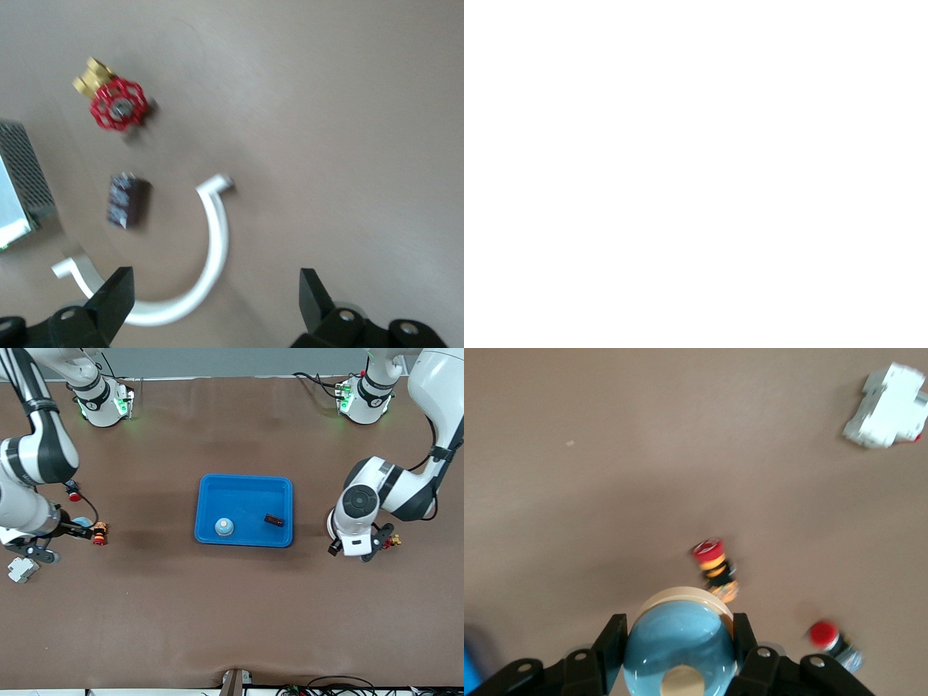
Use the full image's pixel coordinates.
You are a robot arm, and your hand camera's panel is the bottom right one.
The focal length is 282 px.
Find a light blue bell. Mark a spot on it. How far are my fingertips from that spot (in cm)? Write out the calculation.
Where the fingertips would meet: pixel (678, 625), depth ≈ 16.4 cm
Light blue bell: pixel (678, 655), depth ≈ 12.8 cm
Forward = object depth - fingertip depth = 12.8 - 16.4 = -3.6 cm
Right of the fingertips ≈ 0.2 cm
Down from the fingertips ≈ 0.1 cm
Total distance = sqrt(forward^2 + right^2 + down^2) = sqrt((-3.6)^2 + 0.2^2 + 0.1^2) = 3.6 cm
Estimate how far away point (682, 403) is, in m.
0.32
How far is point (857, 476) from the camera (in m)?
0.36
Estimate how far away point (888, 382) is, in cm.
29.8
